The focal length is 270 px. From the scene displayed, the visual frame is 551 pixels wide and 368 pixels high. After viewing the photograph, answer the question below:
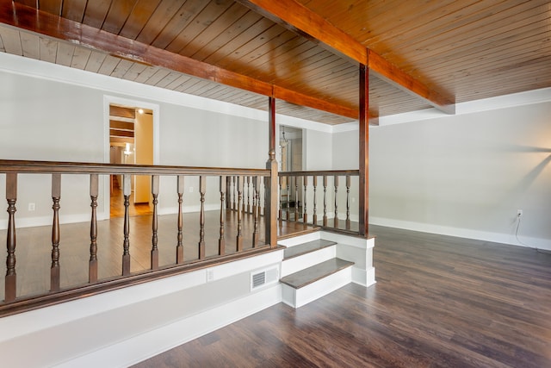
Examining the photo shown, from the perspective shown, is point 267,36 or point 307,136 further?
point 307,136

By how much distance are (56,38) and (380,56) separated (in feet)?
11.1

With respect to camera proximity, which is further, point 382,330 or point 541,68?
point 541,68

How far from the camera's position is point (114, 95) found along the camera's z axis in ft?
14.2

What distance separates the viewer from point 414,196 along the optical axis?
5844mm

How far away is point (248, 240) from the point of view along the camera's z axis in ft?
9.90

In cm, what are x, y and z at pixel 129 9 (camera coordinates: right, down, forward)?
(-128, -153, 233)

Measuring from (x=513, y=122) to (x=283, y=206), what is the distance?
18.3ft

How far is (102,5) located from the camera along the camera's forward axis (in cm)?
226

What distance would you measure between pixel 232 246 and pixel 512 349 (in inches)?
93.9

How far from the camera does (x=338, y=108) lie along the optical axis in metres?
5.52

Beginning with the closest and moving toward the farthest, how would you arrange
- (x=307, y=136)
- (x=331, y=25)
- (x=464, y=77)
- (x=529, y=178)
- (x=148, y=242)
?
(x=331, y=25) < (x=148, y=242) < (x=464, y=77) < (x=529, y=178) < (x=307, y=136)

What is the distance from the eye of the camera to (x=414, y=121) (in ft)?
19.1

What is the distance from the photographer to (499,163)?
4758 mm

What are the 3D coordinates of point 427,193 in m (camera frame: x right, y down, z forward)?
(3.24, 0.20, 5.65)

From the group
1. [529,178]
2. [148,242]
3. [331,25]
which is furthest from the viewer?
[529,178]

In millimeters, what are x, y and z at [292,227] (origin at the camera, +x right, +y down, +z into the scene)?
(242, 620, 3822)

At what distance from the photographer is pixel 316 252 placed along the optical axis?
3.26 meters

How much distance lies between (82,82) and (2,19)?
1.84m

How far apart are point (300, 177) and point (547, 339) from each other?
6645 mm

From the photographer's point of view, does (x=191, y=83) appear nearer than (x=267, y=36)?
No

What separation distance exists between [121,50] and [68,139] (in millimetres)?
1993

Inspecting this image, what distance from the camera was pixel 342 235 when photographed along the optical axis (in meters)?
3.44
